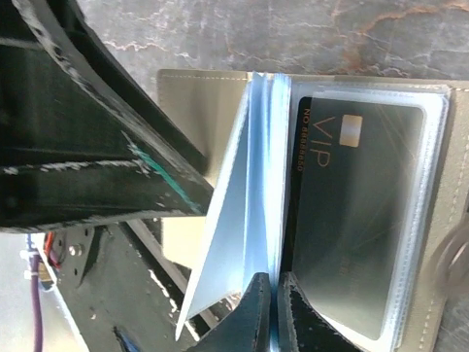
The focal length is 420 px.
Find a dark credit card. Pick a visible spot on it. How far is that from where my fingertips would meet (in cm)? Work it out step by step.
Where the fingertips would meet: pixel (276, 281), depth: about 14.9 cm
Dark credit card: pixel (354, 158), depth: about 14.9 cm
Forward = object depth - fingertip depth = 14.9 - 14.9 = 0.0 cm
Right of the fingertips: about 2.8 cm
Down from the fingertips: about -4.4 cm
Straight-line distance = sqrt(forward^2 + right^2 + down^2) = sqrt(0.0^2 + 2.8^2 + (-4.4)^2) = 5.2 cm
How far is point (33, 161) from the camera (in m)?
0.142
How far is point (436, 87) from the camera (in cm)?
13.7
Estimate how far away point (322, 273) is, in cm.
16.4
